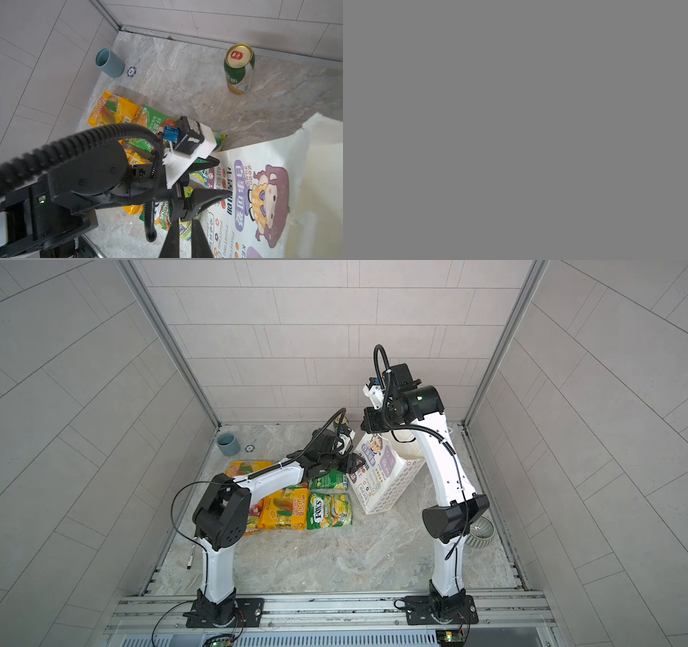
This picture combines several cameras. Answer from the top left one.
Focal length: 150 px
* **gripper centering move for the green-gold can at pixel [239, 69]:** right 119 mm; up 68 mm
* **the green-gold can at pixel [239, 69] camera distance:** 326 mm
